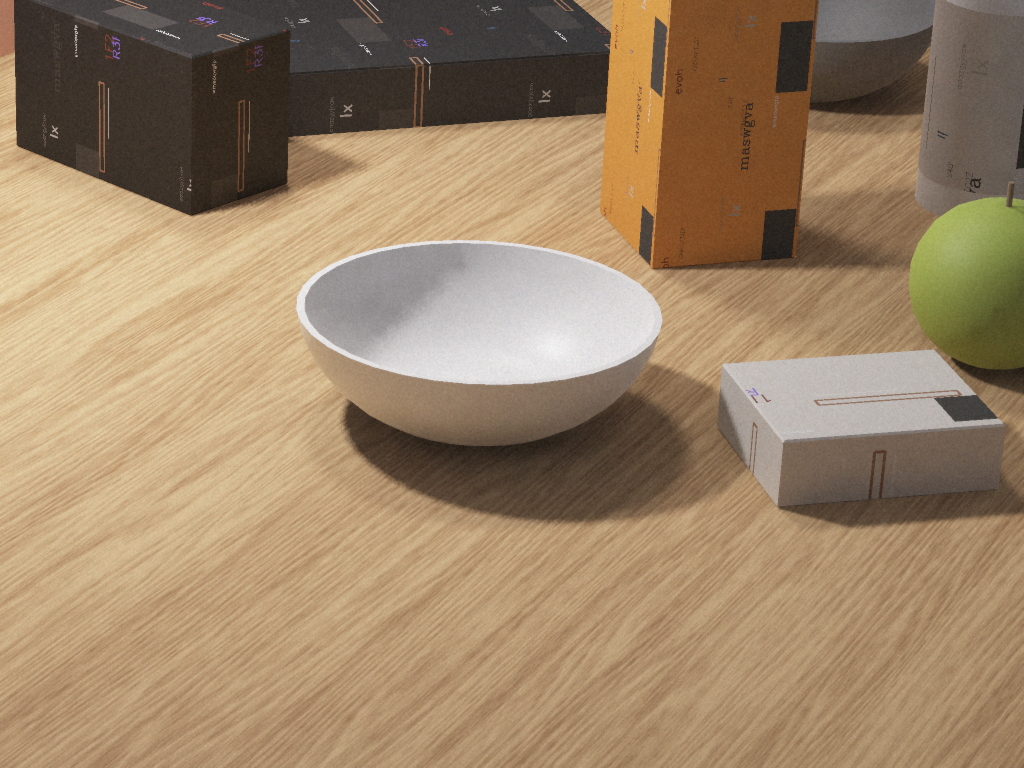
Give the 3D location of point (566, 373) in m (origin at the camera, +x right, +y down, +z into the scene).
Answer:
(0.021, -0.004, 1.246)

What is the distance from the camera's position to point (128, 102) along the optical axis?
1406 mm

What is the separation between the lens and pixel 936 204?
4.737 ft

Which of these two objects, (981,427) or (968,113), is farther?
(968,113)

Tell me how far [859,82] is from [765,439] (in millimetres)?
423

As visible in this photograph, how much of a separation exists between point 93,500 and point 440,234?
29.9 cm

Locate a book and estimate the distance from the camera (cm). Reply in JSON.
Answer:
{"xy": [436, 61], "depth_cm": 151.2}

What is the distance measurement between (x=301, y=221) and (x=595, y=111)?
20.8 cm

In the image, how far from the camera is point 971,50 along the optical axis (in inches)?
55.38

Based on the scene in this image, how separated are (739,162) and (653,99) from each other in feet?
0.154

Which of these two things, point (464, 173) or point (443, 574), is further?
point (464, 173)

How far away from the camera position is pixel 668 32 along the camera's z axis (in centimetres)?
132.5

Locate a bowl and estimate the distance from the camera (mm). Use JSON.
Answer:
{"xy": [478, 337], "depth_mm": 1266}

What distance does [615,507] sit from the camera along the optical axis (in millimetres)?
1157

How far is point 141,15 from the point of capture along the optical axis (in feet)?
4.652

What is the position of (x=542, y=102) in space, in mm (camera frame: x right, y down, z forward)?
(15, -137, 1536)

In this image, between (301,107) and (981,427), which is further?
(301,107)

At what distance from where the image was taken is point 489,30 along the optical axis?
5.114ft

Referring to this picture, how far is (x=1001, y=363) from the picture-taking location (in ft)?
4.161
